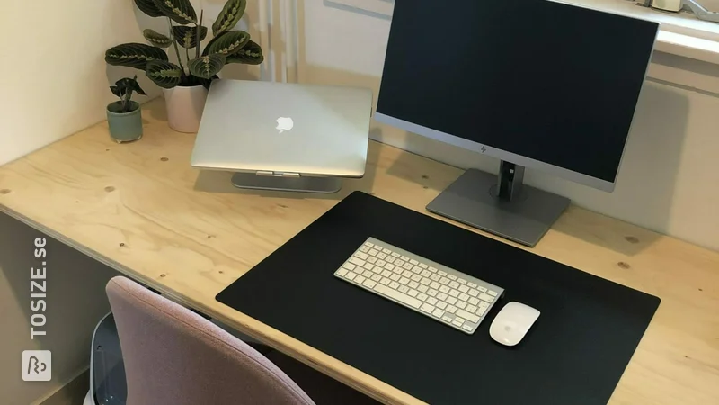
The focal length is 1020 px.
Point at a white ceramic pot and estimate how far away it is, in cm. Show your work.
Pixel: (185, 107)
Edges: (181, 131), (188, 87)
Apparent size = √((188 - 181)² + (131 - 87)²) = 45 px
Actual size ≈ 9.8 cm
Distance from the camera = focal length · actual size / apparent size = 1020 · 9.8 / 45 = 222.1 cm
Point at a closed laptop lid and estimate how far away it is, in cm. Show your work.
Pixel: (284, 129)
Edges: (199, 127), (368, 129)
Apparent size = √((368 - 199)² + (129 - 127)²) = 169 px
Actual size ≈ 34.3 cm
Distance from the camera = focal length · actual size / apparent size = 1020 · 34.3 / 169 = 207.0 cm
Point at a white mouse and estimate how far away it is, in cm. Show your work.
Pixel: (512, 323)
Edges: (492, 338), (533, 308)
Apparent size = √((533 - 492)² + (338 - 308)²) = 51 px
Actual size ≈ 8.6 cm
Distance from the camera = focal length · actual size / apparent size = 1020 · 8.6 / 51 = 172.0 cm
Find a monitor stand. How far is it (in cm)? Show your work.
Pixel: (501, 203)
Edges: (439, 194), (560, 214)
Apparent size = √((560 - 439)² + (214 - 194)²) = 123 px
Actual size ≈ 24.3 cm
Distance from the camera = focal length · actual size / apparent size = 1020 · 24.3 / 123 = 201.5 cm
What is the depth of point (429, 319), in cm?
175.3
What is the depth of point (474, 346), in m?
1.701
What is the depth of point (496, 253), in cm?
191.3
